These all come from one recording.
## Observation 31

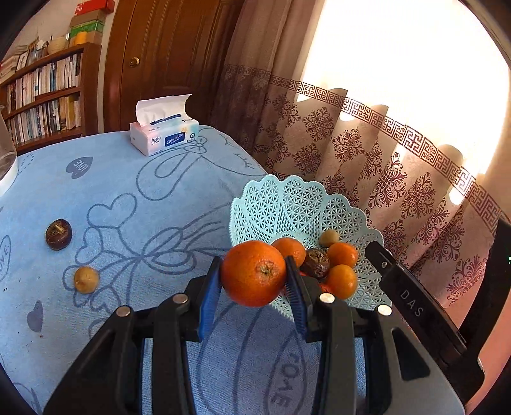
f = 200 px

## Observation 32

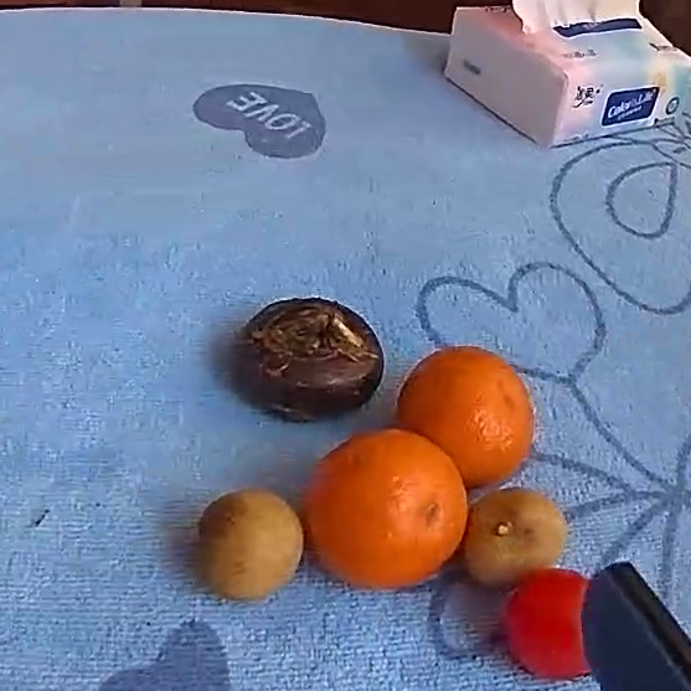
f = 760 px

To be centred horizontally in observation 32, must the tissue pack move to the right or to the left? left
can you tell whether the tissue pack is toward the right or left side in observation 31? left
